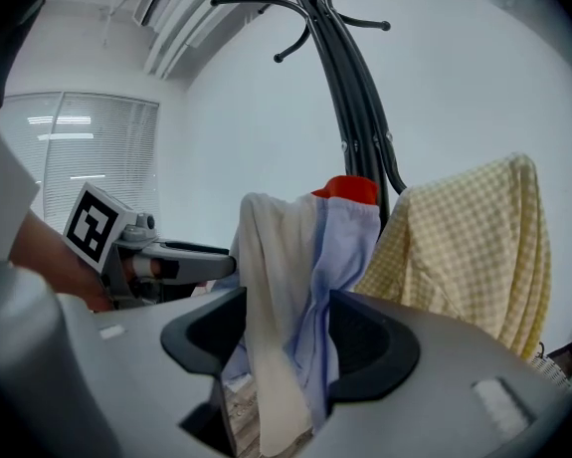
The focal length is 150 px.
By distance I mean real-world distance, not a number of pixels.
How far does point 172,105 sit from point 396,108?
2.071m

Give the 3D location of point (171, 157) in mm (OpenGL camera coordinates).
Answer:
(-1185, 705, -1222)

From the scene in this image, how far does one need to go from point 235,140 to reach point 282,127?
0.375m

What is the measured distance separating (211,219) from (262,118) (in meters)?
0.856

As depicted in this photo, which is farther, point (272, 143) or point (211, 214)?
point (211, 214)

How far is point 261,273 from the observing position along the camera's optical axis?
0.117 metres

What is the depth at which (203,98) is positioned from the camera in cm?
99.6

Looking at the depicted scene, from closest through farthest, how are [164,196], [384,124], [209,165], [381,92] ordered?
[384,124] < [381,92] < [209,165] < [164,196]

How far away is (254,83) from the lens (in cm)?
66.7

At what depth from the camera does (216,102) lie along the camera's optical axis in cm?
89.5

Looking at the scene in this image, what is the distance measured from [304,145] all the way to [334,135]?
13.9 cm

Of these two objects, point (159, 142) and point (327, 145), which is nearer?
point (327, 145)

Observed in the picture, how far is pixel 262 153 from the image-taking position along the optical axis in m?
0.740

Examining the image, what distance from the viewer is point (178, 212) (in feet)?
4.331

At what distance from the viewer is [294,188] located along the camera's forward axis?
0.673 meters

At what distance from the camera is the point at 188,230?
4.594ft

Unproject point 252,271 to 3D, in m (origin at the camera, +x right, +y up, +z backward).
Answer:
(-0.027, -0.034, -0.117)

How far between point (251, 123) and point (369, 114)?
841 mm

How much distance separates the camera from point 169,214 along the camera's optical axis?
1254 mm

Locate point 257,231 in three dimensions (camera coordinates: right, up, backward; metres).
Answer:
(-0.023, -0.002, -0.119)

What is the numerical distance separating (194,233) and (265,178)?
1114 mm

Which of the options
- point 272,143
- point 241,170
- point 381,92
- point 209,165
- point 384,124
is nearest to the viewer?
point 384,124

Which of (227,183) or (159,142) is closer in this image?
(227,183)
